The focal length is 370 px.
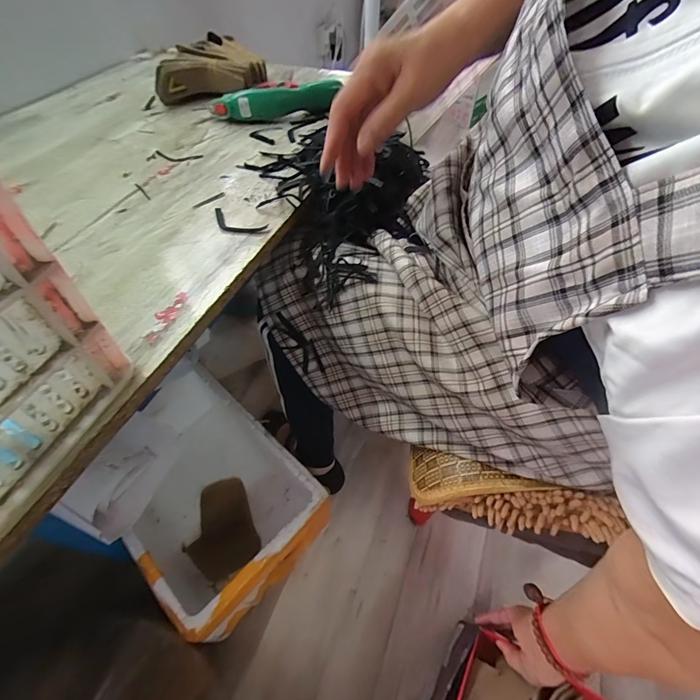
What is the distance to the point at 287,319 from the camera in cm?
49.9

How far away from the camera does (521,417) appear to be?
0.323 m

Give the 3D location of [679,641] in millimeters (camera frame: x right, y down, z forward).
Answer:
(216, 191, 242)

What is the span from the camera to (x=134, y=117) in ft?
2.105

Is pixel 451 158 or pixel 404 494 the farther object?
pixel 404 494

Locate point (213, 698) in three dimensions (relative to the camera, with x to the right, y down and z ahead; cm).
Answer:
(-17.1, 43.6, 46.1)

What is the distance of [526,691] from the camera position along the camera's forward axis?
1.525ft

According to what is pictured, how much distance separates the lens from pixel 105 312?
352 mm

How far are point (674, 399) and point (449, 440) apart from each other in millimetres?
285

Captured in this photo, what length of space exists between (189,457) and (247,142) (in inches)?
24.74

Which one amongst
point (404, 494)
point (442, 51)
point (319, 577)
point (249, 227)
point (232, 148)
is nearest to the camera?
point (442, 51)

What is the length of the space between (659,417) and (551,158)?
5.26 inches

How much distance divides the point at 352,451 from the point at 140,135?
711 mm

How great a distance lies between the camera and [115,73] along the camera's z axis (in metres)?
0.774

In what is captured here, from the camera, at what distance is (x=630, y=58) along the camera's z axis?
0.165 meters

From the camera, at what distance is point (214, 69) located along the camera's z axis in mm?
661

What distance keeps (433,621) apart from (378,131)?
0.726 m

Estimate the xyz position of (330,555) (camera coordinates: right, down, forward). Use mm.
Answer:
(-36, 384, 688)

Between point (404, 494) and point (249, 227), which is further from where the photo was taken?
point (404, 494)

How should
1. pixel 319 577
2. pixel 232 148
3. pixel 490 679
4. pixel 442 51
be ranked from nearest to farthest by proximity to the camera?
pixel 442 51 → pixel 490 679 → pixel 232 148 → pixel 319 577

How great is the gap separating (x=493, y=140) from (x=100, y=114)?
2.468ft

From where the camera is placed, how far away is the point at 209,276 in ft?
1.250

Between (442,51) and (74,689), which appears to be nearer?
(442,51)
